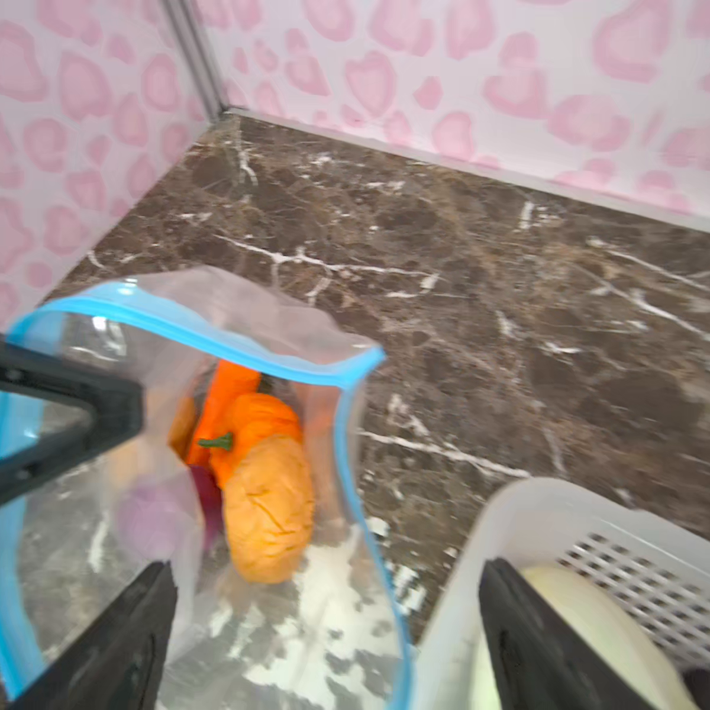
Question: Does the potato seen at (269, 510) lie left or right of the jaws? Answer in a sentence.
Answer: The potato seen at (269, 510) lies to the gripper's left.

Question: What lateral offset do the fingertips have to make up to be aligned with the orange bell pepper seen at (256, 418)? (in cm) No need to be exact. Answer in a sentence.
Answer: The lateral shift required before the jaws line up with the orange bell pepper seen at (256, 418) is 5cm left.

Question: Which way to the white perforated basket seen at (680, 554) from the tool tip, left or right? Answer in a sentence.
Answer: The lateral correction needed for the white perforated basket seen at (680, 554) is to the right.

Question: What is the depth value of the potato seen at (269, 510)? (in cm) No need to be exact. Answer in a sentence.
Answer: The potato seen at (269, 510) is at a depth of 23cm.

